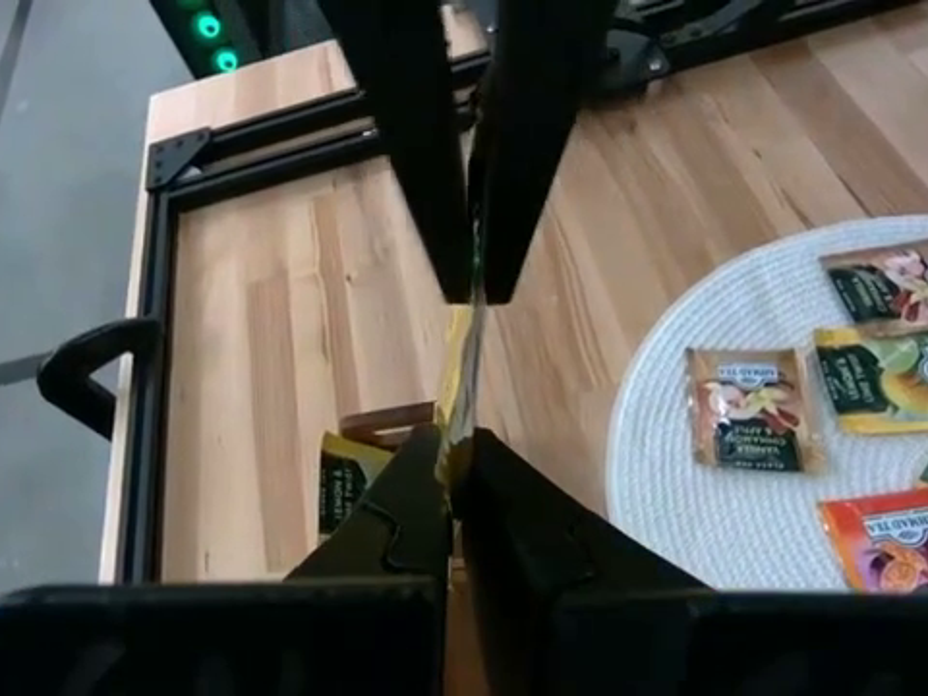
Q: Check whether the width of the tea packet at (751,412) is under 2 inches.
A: nope
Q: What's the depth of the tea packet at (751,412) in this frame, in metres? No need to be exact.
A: about 0.36 metres
